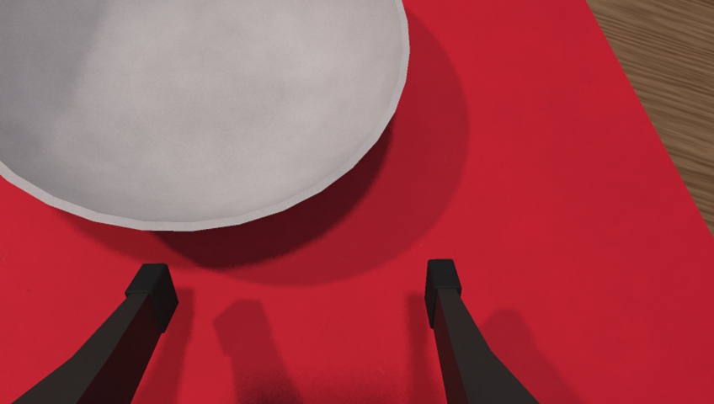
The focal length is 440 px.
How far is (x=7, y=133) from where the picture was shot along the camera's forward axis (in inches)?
6.29

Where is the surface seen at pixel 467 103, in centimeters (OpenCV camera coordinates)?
(6.0, -5.4, 24.1)

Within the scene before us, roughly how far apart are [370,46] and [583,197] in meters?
0.136

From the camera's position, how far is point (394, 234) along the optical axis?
0.210 metres

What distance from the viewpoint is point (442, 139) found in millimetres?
231

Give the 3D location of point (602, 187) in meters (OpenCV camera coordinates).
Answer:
(0.132, -0.008, 0.238)

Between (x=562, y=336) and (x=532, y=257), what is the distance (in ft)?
0.126

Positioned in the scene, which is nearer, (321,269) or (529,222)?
(321,269)

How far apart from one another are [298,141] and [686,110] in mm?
235

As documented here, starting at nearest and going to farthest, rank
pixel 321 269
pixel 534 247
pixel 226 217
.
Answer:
pixel 226 217 → pixel 321 269 → pixel 534 247

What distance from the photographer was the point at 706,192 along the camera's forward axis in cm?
24.8

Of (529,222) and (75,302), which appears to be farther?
(529,222)

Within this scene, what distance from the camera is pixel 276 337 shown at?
186 millimetres

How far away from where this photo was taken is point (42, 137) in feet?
0.564

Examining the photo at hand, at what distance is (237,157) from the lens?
0.204 m

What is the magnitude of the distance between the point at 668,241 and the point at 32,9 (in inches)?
12.69

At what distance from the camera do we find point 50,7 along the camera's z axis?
194mm
